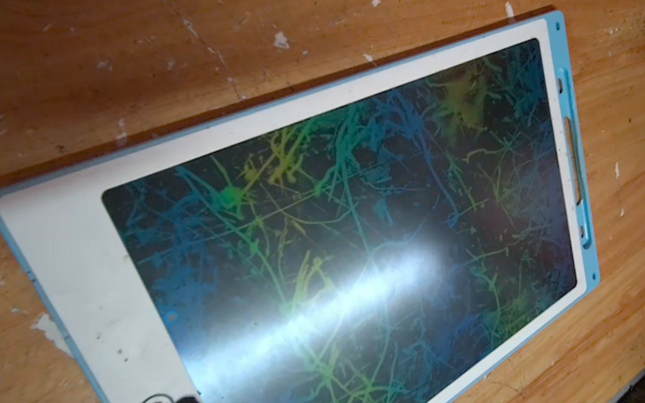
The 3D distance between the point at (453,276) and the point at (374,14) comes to 141mm.
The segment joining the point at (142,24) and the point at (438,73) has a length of 132mm.
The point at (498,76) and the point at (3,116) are 218mm apart.
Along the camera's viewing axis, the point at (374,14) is 198mm out.
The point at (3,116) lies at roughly 165mm from the camera.
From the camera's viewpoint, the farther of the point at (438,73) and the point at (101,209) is the point at (438,73).
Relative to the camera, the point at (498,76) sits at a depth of 222mm.
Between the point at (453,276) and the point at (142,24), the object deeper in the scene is the point at (453,276).
